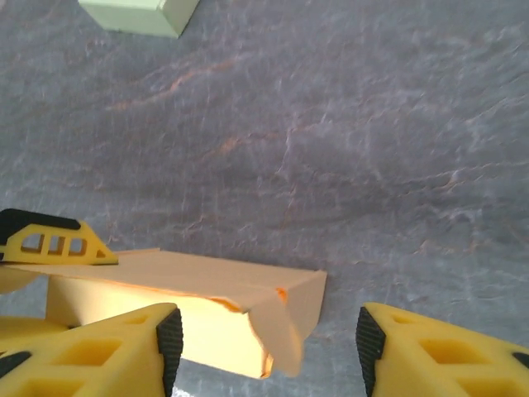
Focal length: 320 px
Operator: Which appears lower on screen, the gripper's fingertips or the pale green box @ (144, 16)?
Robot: In the picture, the gripper's fingertips appear lower than the pale green box @ (144, 16).
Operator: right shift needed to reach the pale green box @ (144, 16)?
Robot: No
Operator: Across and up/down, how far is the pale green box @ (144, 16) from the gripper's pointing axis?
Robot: To line the gripper up with the pale green box @ (144, 16) in its own frame, it should move 14.7 centimetres left and 9.7 centimetres up.
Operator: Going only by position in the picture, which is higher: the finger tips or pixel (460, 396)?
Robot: In the picture, the finger tips appear higher than pixel (460, 396).
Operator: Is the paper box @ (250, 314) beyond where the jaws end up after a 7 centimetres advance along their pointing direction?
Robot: No
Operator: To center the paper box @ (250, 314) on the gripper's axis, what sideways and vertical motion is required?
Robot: The alignment correction needed for the paper box @ (250, 314) in the gripper's frame is 0.7 centimetres left and 3.0 centimetres down.
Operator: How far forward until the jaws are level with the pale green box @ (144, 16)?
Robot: The axial distance from the jaws to the pale green box @ (144, 16) is 36.5 centimetres.
